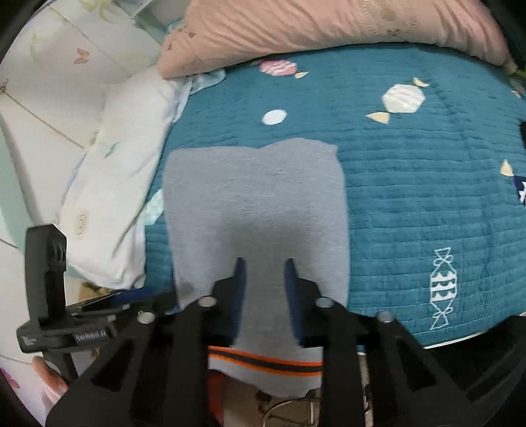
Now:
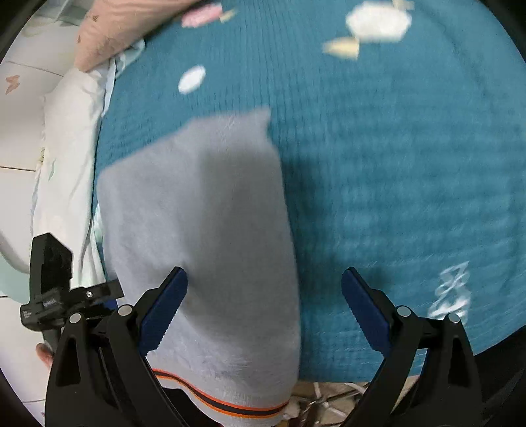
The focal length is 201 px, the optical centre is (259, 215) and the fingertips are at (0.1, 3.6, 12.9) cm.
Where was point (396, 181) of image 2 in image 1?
[405, 198]
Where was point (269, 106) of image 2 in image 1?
[335, 145]
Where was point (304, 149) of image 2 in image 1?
[352, 174]
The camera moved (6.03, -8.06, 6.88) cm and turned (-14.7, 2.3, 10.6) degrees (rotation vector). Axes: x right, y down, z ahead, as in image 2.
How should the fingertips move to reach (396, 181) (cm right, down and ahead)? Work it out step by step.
In image 1: (405, 198)
Lens distortion: too large to triangulate
Estimated depth: about 12.2 cm
Right of the camera: about 10.1 cm
Down from the camera: about -2.5 cm
Offset = (right, down, depth) - fingertips = (10.1, -2.5, 12.2) - (0.1, 3.6, 12.9) = (10.0, -6.1, -0.7) cm
Is that point where the fingertips would close? no
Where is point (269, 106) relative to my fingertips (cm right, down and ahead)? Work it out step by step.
In image 1: (335, 145)
Lens distortion: too large to triangulate
Estimated depth: about 16.4 cm
Right of the camera: about 0.9 cm
Down from the camera: about -10.0 cm
Offset = (right, down, depth) - fingertips = (0.9, -10.0, 16.4) - (0.1, 3.6, 12.9) = (0.8, -13.6, 3.5) cm
Is that point where the fingertips would close? no
